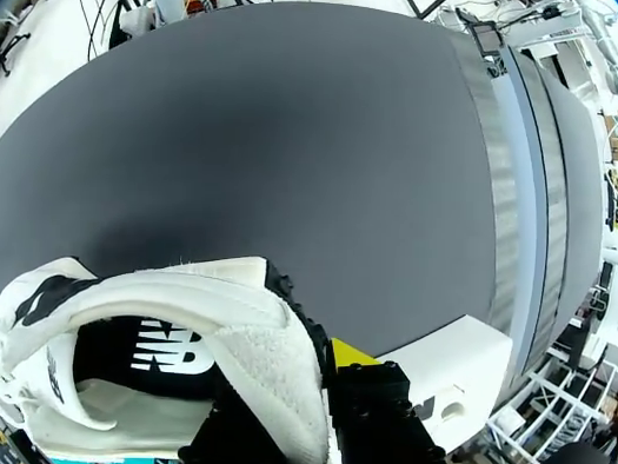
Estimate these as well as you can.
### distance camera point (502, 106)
43.8 centimeters

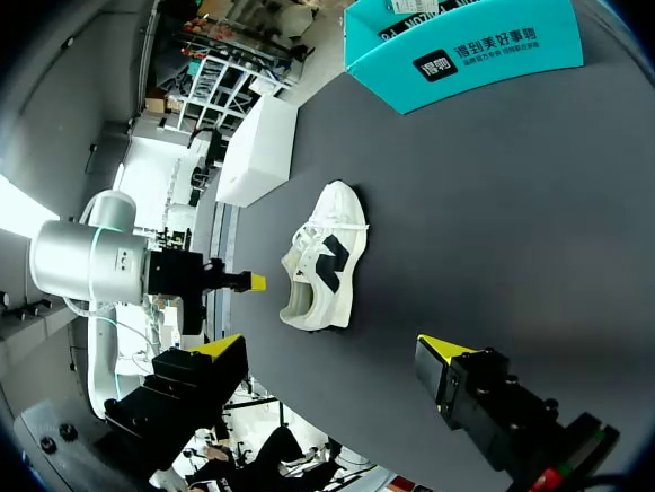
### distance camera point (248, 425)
269.3 centimeters

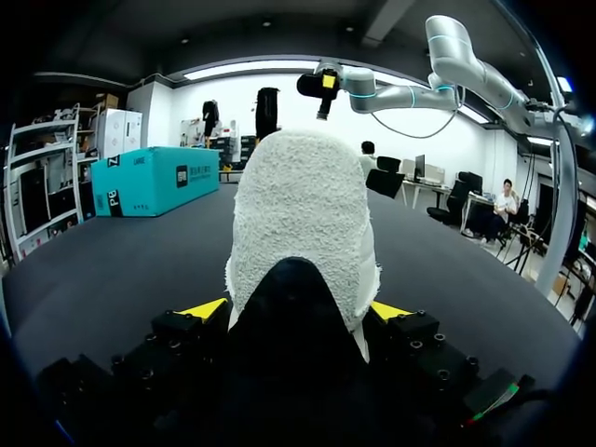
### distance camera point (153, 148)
31.0 centimeters

